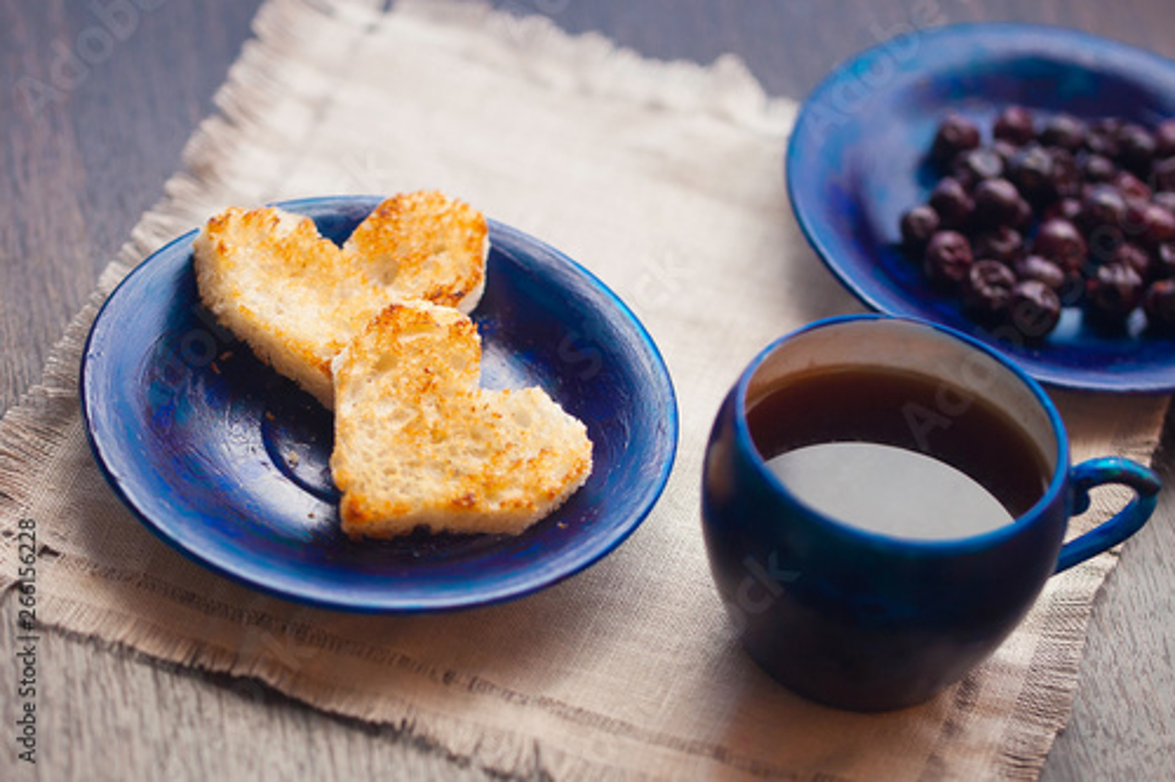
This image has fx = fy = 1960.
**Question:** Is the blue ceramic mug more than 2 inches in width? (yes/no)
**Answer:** Yes

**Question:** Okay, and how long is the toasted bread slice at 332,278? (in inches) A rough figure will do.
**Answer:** That's around 3 inches.

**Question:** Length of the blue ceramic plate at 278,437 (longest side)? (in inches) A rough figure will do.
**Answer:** Roughly 6 inches.

